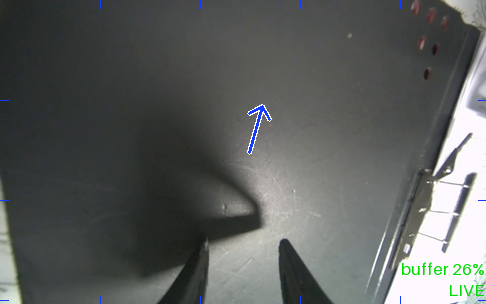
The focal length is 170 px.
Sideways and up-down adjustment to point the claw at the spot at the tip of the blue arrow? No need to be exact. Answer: 1 cm to the right, then 7 cm up
